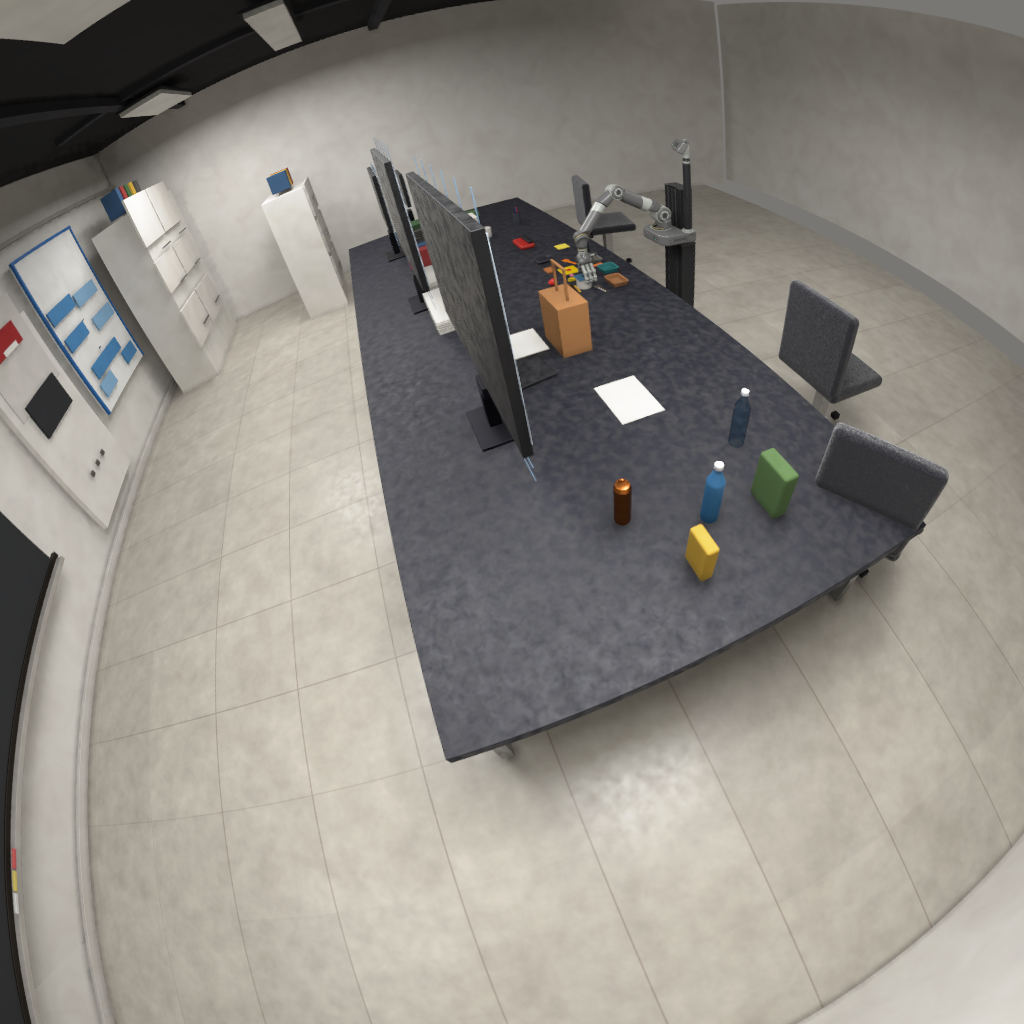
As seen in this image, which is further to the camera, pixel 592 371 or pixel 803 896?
pixel 592 371

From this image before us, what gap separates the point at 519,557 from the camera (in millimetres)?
1759

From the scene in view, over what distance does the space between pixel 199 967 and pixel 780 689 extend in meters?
3.271

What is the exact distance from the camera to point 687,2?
410.7 cm

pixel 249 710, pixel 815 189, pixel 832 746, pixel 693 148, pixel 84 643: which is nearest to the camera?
pixel 832 746

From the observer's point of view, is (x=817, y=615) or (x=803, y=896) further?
(x=817, y=615)

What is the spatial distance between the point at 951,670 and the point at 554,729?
2092mm

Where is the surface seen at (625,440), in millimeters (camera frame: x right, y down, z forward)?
(484, -305, 2034)

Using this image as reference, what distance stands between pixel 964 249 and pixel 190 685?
8431 mm

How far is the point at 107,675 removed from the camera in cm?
257.8

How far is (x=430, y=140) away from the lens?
17.085 feet

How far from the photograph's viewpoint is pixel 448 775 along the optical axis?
1.971 meters

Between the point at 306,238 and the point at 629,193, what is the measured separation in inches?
149.42

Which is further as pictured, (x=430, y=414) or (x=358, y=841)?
(x=430, y=414)

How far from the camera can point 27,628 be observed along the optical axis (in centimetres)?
202.2

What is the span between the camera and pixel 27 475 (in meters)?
2.444

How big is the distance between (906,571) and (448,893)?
9.244 feet

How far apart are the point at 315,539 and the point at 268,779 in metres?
1.544

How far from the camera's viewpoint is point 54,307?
2.803 metres

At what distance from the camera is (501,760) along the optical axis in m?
1.982

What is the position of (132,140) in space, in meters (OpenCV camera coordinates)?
(-4.892, -4.789, 3.613)

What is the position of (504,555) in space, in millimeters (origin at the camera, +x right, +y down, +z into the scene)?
(-27, 158, 1776)

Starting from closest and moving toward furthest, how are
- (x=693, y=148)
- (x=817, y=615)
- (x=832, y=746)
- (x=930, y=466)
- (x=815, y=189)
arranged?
1. (x=930, y=466)
2. (x=832, y=746)
3. (x=817, y=615)
4. (x=815, y=189)
5. (x=693, y=148)
